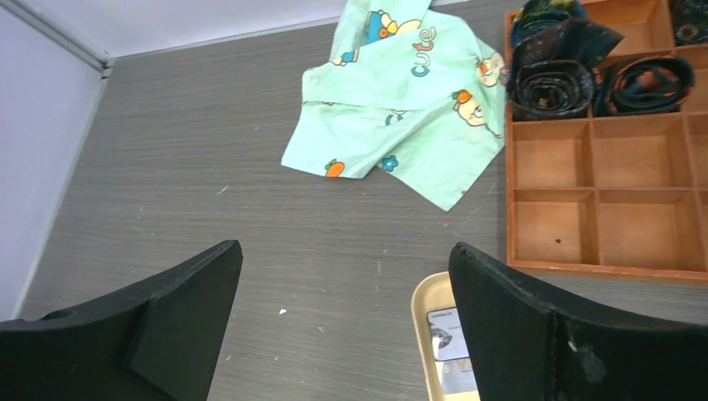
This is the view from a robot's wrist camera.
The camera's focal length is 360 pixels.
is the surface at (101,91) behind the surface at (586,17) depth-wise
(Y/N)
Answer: Y.
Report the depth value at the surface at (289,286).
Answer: Approx. 20.6 inches.
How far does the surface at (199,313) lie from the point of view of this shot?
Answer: Approx. 4.3 inches.
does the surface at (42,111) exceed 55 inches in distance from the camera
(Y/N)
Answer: N.
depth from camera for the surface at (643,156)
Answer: Approx. 16.3 inches.
